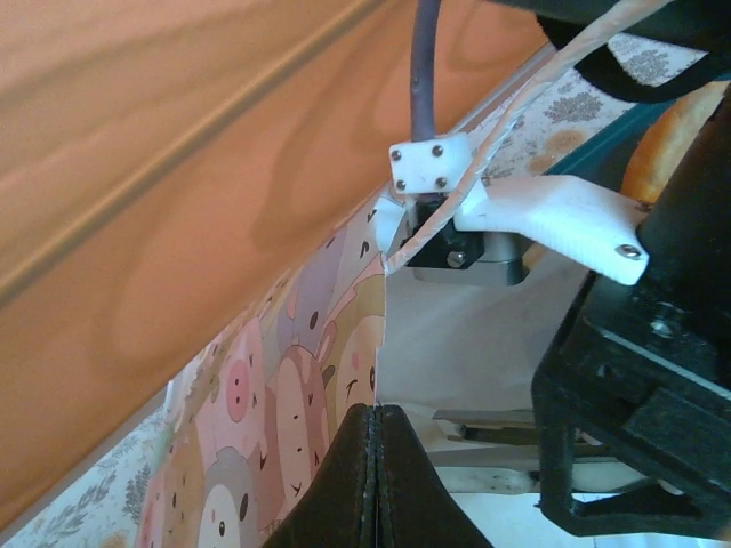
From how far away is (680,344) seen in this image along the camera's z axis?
0.104 meters

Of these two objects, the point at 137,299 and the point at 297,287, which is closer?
the point at 297,287

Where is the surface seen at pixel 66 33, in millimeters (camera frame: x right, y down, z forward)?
(-237, -189, 348)

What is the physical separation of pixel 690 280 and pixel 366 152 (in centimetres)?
47.9

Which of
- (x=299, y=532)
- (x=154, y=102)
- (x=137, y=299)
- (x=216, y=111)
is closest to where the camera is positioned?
(x=299, y=532)

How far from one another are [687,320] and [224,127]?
437mm

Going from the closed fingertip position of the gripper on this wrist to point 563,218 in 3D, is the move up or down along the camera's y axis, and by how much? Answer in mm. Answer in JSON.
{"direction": "up", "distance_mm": 49}

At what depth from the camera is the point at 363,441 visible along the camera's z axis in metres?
0.075

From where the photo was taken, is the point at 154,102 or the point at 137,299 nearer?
the point at 154,102

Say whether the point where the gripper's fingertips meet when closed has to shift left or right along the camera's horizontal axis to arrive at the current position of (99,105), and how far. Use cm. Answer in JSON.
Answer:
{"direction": "left", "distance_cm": 23.2}

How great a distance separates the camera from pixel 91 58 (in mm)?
365

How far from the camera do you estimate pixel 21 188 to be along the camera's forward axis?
373 mm

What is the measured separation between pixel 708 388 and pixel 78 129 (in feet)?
1.491

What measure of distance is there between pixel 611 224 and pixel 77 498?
1.789 feet

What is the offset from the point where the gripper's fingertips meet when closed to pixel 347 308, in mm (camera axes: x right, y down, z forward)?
(-8, -21, 53)

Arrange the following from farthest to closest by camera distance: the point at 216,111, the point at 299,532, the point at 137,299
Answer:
the point at 137,299 → the point at 216,111 → the point at 299,532

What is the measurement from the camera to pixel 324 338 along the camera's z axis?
157 mm

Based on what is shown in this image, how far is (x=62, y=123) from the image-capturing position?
0.371 meters

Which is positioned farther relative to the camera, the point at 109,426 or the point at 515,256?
the point at 109,426

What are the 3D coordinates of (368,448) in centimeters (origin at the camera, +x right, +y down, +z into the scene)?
(0.0, 2.9, 7.3)

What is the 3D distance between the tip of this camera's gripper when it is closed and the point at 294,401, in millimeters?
77

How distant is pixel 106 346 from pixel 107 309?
4.4 centimetres

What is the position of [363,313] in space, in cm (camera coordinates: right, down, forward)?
(-0.1, 1.3, 13.8)

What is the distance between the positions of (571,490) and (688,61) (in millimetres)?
535

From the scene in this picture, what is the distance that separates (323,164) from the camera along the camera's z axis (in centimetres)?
52.9

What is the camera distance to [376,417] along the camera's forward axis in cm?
8.4

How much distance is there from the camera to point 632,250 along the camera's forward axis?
12.0cm
